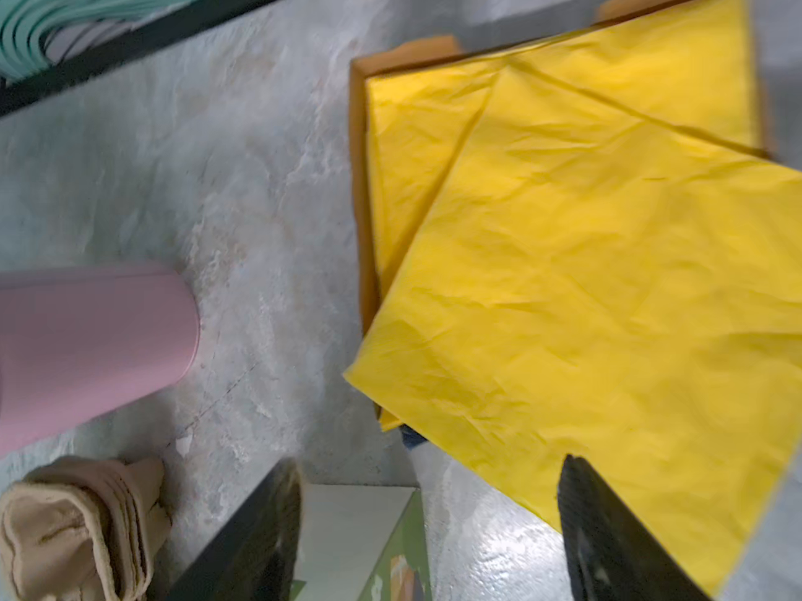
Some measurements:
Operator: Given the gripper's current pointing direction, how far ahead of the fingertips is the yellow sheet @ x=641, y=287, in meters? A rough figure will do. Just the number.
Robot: 0.13
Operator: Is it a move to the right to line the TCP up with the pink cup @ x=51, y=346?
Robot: no
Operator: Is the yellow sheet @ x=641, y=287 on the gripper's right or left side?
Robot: right
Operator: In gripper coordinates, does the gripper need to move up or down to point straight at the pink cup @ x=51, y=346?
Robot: down
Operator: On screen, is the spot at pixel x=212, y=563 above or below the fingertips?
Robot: below
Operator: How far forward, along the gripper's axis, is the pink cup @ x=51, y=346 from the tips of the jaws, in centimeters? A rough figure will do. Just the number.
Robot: 13
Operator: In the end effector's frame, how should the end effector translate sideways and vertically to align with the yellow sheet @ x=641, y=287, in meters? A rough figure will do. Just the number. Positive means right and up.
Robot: (0.12, -0.03)
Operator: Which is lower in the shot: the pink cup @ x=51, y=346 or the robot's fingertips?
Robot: the robot's fingertips
